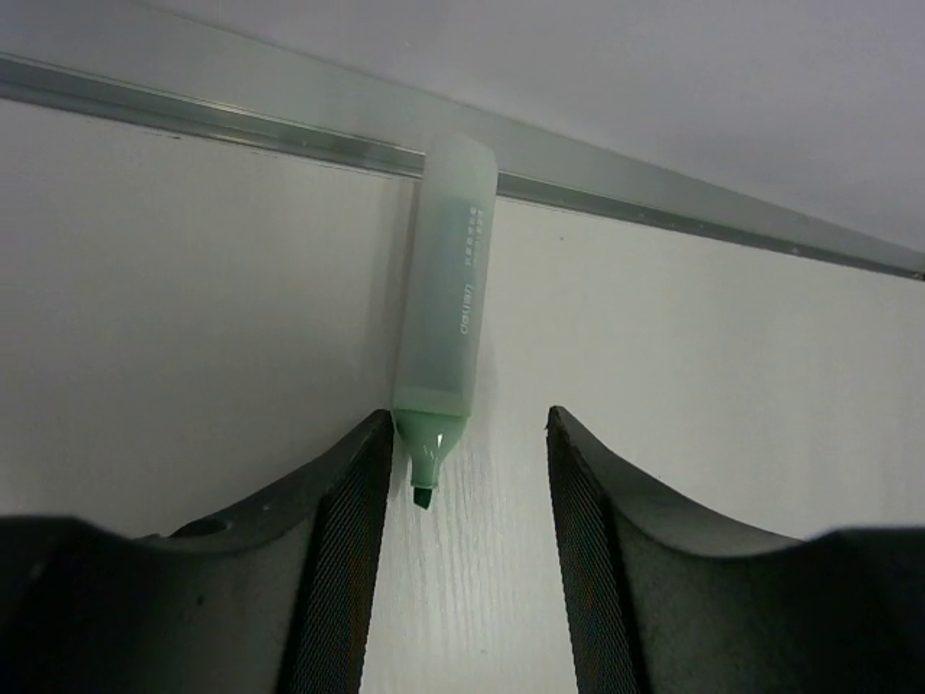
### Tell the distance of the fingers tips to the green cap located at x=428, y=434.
1.1 centimeters

